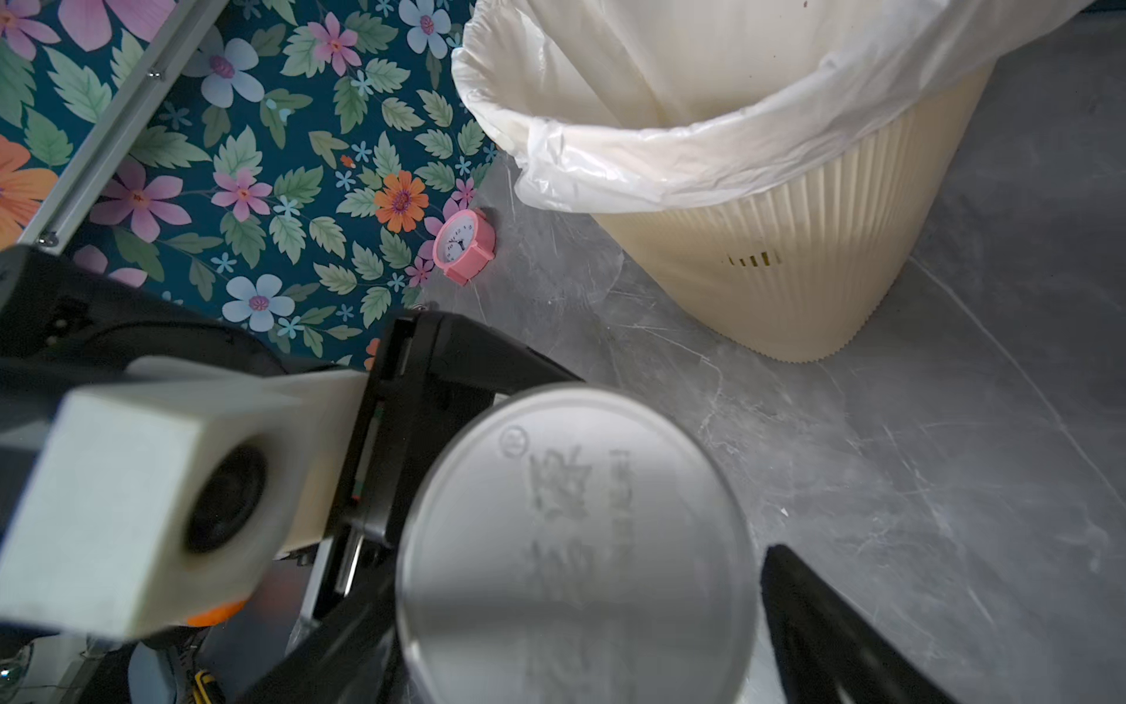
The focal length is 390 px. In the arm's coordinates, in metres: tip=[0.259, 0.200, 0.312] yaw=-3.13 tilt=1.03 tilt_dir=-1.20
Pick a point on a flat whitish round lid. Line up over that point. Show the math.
Flat whitish round lid: at (573, 549)
Going straight down, the gripper lands at: (583, 567)
Gap right in the image ≈ 0.012 m (measured in the arm's xy plane; from this camera angle, the point appears left of the landing spot)
Gap up in the image ≈ 0.003 m
Image right, in the arm's axes = (cos(yaw), sin(yaw)) = (cos(-3.13), sin(-3.13)) = (-1.000, -0.012)
Image up, in the arm's axes = (-sin(yaw), cos(yaw)) = (0.012, -1.000)
Move = gap right × image right + gap up × image up = 0.012 × (-1.000, -0.012) + 0.003 × (0.012, -1.000) = (-0.012, -0.003) m
Target = tip + move = (0.259, 0.200) + (-0.012, -0.003) = (0.247, 0.197) m
Length of the move = √((-0.012)² + (-0.003)²) = 0.012 m
Lined up before the move (within 0.02 m)? 0.012 < 0.02, so yes
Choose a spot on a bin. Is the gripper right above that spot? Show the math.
Bin: at (792, 292)
Going straight down, the gripper lands at: (583, 567)
Gap right in the image ≈ 0.063 m
Gap up in the image ≈ 0.130 m
Image right, in the arm's axes = (cos(yaw), sin(yaw)) = (cos(-3.13), sin(-3.13)) = (-1.000, -0.012)
Image up, in the arm's axes = (-sin(yaw), cos(yaw)) = (0.012, -1.000)
Move = gap right × image right + gap up × image up = 0.063 × (-1.000, -0.012) + 0.130 × (0.012, -1.000) = (-0.061, -0.131) m
Target = tip + move = (0.259, 0.200) + (-0.061, -0.131) = (0.198, 0.069) m
Length of the move = √((-0.061)² + (-0.131)²) = 0.145 m
Lined up (within 0.02 m)? 0.145 ≥ 0.02, so no
